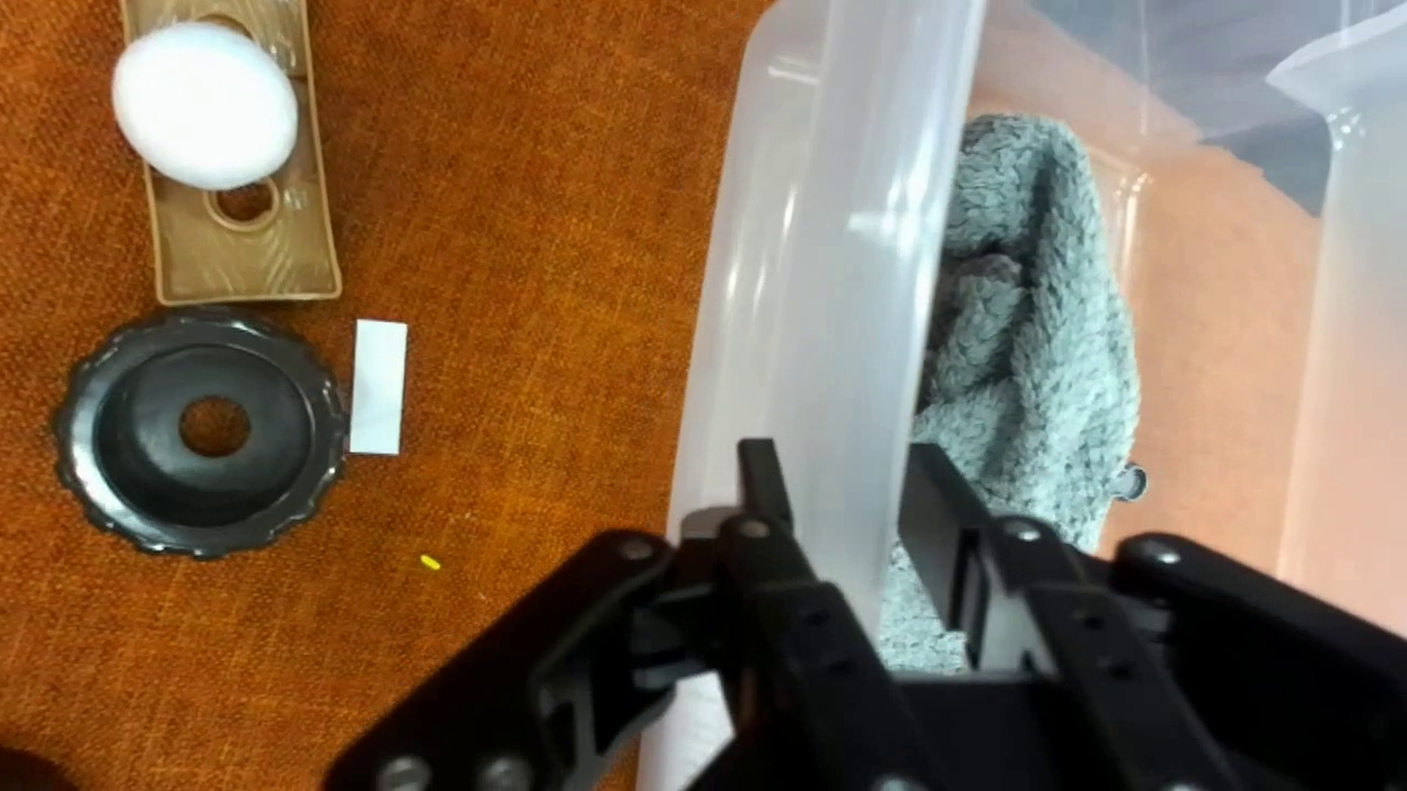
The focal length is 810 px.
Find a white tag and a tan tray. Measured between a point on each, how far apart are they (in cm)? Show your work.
White tag: pixel (378, 371), depth: about 23.0 cm
Tan tray: pixel (242, 240), depth: about 20.7 cm
Gap across the image: about 4.2 cm
Depth gap = 23.0 - 20.7 = 2.3 cm
Total distance = sqrt(gap across the image^2 + depth gap^2) = sqrt(4.2^2 + 2.3^2) = 4.8 cm
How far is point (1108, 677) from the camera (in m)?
0.09
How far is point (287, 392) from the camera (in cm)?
20.1
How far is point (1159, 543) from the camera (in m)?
0.12
